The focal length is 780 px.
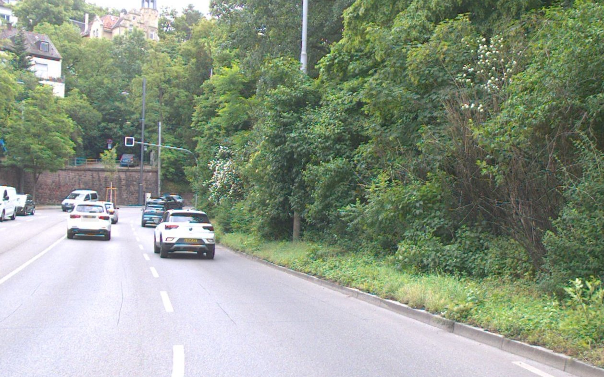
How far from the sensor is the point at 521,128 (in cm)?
1314

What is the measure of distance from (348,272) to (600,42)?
299 inches

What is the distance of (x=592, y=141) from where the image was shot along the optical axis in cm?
1285

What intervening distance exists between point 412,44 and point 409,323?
9390 mm

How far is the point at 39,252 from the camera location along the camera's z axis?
2729 cm

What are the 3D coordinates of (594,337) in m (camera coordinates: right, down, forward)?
(3.05, 1.48, 7.87)

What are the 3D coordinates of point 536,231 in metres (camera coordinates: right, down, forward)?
(3.70, 0.65, 12.04)

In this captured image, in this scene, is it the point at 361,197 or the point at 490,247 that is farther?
the point at 361,197

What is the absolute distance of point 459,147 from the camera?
15.4 metres

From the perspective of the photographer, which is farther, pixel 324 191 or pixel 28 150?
pixel 28 150

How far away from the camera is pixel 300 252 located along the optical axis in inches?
910

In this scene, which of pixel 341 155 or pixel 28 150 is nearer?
pixel 341 155

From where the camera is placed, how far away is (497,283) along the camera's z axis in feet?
44.3

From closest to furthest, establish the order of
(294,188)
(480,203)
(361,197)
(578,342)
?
(578,342) < (480,203) < (361,197) < (294,188)

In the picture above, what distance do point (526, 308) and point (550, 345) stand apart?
1911mm

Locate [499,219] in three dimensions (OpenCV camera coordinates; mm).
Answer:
(3830, 579, 14855)

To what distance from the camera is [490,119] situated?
14585 millimetres

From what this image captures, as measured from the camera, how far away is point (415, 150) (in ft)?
66.7

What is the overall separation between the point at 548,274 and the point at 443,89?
865 centimetres

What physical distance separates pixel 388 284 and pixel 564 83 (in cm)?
457

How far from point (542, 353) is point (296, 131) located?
16.5 meters

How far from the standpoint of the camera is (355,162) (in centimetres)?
2403

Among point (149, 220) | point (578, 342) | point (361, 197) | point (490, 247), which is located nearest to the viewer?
point (578, 342)
